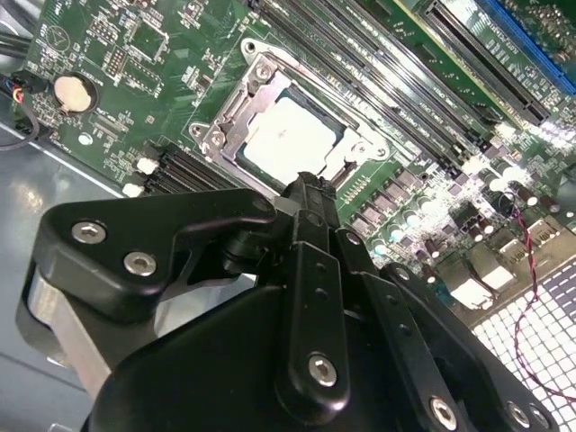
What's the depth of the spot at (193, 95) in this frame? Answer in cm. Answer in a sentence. The depth is 20.0 cm.
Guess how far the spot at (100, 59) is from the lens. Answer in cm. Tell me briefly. Maybe 19.2 cm.
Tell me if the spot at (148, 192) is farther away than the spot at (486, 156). Yep
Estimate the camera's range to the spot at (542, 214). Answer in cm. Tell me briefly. Approximately 22.4 cm.
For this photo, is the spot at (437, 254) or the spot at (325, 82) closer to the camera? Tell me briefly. The spot at (325, 82), I think.
